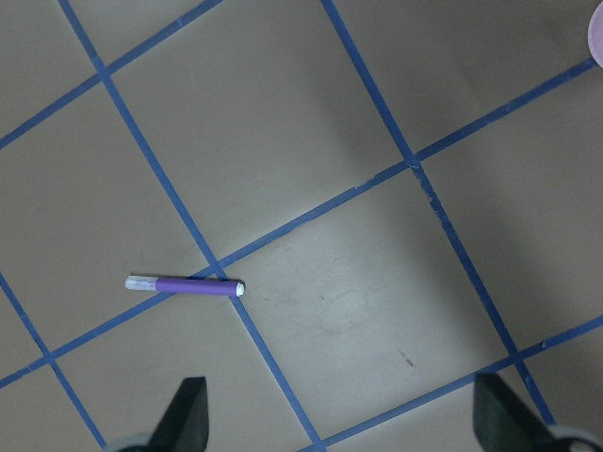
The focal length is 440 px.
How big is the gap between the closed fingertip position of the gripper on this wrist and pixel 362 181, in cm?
29.5

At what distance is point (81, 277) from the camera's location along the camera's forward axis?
18.05 inches

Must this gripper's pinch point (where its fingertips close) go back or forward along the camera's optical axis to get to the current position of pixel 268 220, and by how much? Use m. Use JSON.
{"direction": "forward", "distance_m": 0.283}

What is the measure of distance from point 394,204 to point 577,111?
19.5 centimetres

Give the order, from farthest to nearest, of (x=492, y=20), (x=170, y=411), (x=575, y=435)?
(x=575, y=435) > (x=492, y=20) > (x=170, y=411)

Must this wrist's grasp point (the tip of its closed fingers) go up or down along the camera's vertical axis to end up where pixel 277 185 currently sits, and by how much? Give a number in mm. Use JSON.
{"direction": "up", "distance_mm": 98}

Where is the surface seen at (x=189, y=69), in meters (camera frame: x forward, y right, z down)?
(0.423, -0.112, -0.152)

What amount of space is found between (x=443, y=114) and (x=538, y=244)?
0.536 feet

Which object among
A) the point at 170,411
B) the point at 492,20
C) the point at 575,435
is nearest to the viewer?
the point at 170,411

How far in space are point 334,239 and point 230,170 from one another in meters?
0.126

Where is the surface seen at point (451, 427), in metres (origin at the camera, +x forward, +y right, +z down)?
(0.470, 0.158, 0.218)

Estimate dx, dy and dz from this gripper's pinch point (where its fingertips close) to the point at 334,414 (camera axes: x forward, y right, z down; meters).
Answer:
(0.314, 0.020, 0.148)

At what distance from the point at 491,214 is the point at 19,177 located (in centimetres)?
48.0

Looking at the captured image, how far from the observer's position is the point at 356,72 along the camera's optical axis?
418 mm

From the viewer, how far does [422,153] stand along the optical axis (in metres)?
0.427

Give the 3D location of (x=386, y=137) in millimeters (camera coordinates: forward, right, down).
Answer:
(427, 79, -86)

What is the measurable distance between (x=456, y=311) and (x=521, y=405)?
0.345 metres

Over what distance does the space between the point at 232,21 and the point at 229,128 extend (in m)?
0.100

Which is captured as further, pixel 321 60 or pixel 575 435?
pixel 575 435

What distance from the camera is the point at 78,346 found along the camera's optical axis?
47.2 cm

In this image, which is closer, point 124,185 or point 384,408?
point 124,185

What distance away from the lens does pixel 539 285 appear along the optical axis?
44.5 cm

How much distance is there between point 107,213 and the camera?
44.7 cm

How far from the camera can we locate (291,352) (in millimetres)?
464

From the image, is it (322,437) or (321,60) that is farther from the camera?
(322,437)

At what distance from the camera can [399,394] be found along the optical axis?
46.8 centimetres

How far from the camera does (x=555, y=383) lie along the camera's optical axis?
18.04 inches
